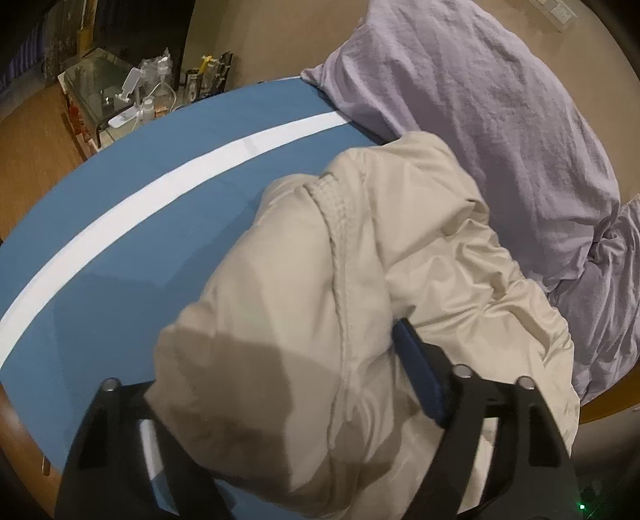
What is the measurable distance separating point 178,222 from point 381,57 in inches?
13.14

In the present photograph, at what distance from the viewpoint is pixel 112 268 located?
0.12m

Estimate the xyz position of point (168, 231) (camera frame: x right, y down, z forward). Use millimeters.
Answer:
(-105, -21, 147)

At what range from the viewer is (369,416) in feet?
0.31

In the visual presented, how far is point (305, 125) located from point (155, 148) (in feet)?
0.56

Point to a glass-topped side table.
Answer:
(92, 84)

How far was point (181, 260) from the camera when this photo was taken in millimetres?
144

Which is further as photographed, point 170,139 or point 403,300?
point 170,139

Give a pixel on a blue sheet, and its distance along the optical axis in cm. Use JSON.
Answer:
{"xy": [132, 256], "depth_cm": 12.9}

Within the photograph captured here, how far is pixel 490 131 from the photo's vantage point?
239mm

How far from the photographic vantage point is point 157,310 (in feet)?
0.41

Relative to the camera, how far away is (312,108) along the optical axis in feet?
0.95

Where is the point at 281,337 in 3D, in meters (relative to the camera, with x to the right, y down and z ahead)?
(-0.013, 0.025, 0.078)

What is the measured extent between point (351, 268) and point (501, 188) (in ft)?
1.07

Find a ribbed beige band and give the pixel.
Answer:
(336, 200)

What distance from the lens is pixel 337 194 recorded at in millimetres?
103

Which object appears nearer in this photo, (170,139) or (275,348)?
(275,348)

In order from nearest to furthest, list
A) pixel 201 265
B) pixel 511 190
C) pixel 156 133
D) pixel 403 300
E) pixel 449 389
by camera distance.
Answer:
pixel 449 389
pixel 403 300
pixel 201 265
pixel 156 133
pixel 511 190

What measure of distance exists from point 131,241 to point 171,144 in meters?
0.10

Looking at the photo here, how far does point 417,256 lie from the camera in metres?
0.12

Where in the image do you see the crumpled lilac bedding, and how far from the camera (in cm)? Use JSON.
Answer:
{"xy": [480, 120], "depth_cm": 23.8}
